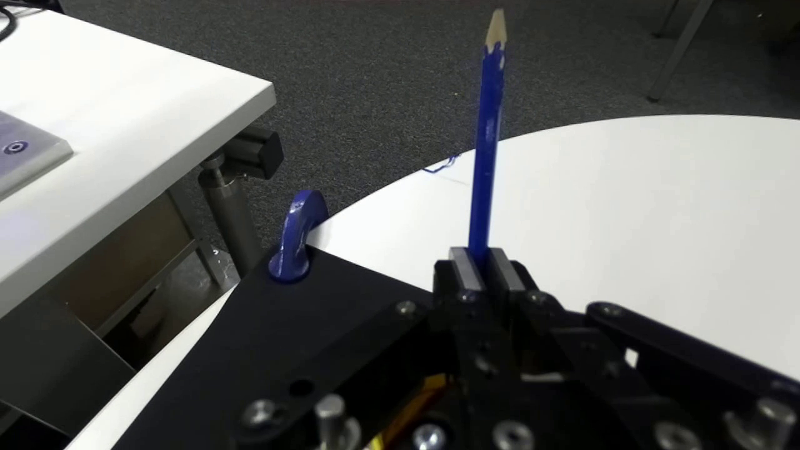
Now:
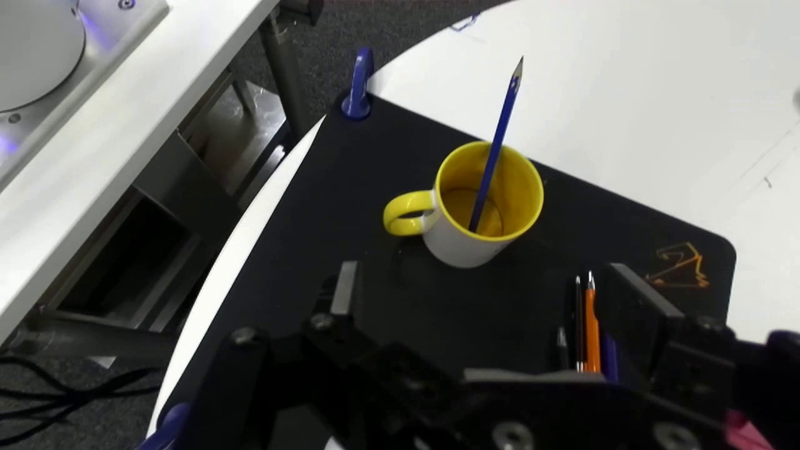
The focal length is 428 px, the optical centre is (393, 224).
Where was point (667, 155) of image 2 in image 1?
[756, 326]
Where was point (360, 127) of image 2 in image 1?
[291, 291]
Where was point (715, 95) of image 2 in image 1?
[790, 241]
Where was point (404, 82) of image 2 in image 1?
[355, 233]
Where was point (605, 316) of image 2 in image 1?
on the gripper
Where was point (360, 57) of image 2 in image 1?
[299, 204]
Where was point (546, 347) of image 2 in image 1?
out of view
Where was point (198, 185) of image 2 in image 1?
[100, 377]
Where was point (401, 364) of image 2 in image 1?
on the gripper
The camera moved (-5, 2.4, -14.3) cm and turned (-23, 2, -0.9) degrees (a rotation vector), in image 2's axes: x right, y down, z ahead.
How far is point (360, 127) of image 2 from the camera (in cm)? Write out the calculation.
Match in image 1: (291, 291)
Lens distortion: small
Without the rotation = (291, 291) rotated by (23, -2, 0.9) degrees = (273, 114)
Shift in x = 273 - 360 = -87 px
Pixels from centre = 273 - 393 = -120 px
Depth = (focal length × move right - pixels from centre × move ahead) / shift = (428 × (-5) - (-120) × (-14.3)) / (-87) = (-2140 - 1716) / (-87) = -3856 / (-87) = 44.3 cm
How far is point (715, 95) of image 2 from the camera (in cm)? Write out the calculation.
Match in image 1: (790, 241)
Lens distortion: small
Without the rotation = (790, 241) rotated by (23, -2, 0.9) degrees = (788, 71)
Shift in x = 788 - 715 = 73 px
Pixels from centre = 788 - 393 = 395 px
Depth = (focal length × move right - pixels from centre × move ahead) / shift = (428 × (-5) - 395 × (-14.3)) / 73 = (-2140 - (-5648.5)) / 73 = 3508.5 / 73 = 48.1 cm
